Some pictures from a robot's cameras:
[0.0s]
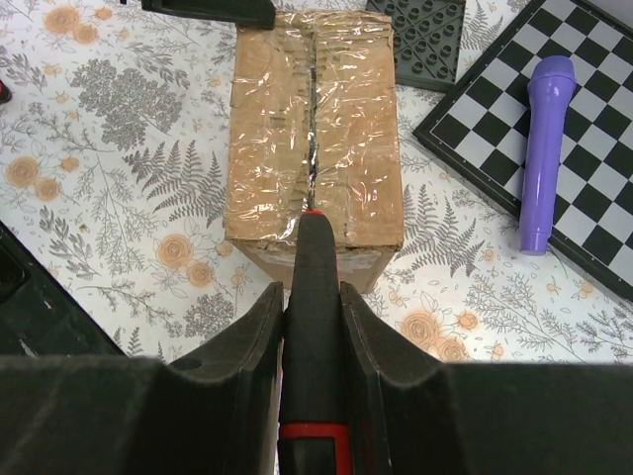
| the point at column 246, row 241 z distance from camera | 230 mm. |
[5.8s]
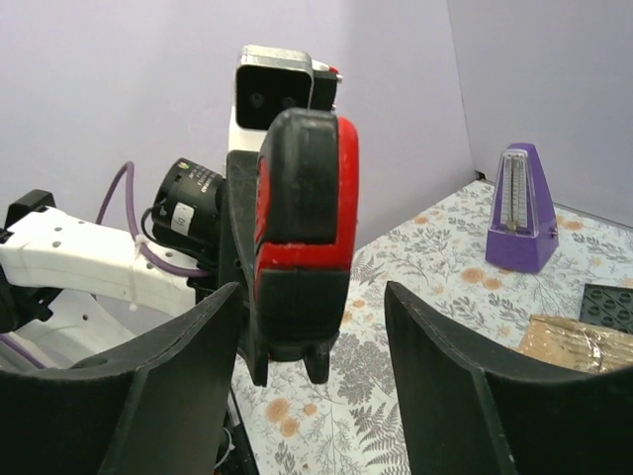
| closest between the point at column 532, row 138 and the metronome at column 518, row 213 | The metronome at column 518, row 213. |
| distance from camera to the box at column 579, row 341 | 295 mm. |
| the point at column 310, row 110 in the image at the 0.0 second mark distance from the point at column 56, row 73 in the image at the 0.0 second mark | 436 mm. |
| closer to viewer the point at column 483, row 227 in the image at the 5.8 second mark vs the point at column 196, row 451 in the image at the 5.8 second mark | The point at column 196, row 451 in the image at the 5.8 second mark. |
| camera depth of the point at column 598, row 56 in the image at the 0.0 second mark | 493 mm. |
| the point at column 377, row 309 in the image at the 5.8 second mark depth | 706 mm. |
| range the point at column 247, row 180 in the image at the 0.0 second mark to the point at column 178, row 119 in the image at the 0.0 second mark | 304 mm. |
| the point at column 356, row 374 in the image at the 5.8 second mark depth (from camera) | 605 mm. |
